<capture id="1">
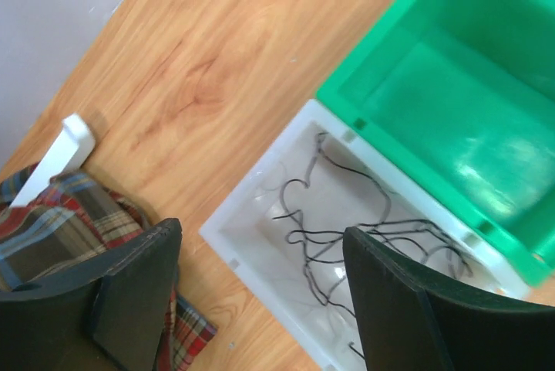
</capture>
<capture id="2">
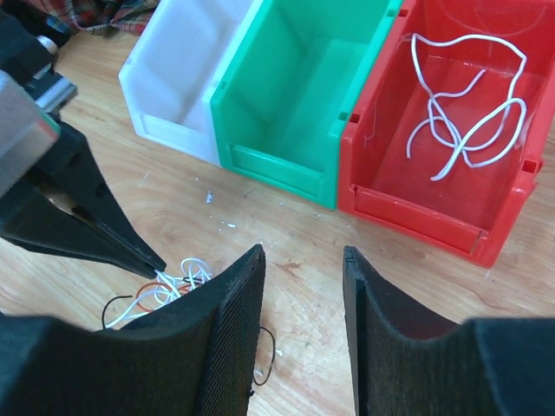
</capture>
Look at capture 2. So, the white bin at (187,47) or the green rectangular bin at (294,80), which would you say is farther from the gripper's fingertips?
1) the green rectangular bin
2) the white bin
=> 2
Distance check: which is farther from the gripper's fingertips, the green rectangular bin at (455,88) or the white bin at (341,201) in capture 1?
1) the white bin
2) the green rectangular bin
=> 2
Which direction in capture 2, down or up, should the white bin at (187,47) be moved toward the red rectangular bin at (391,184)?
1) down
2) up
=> 1
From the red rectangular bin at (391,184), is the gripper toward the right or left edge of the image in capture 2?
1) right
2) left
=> 2
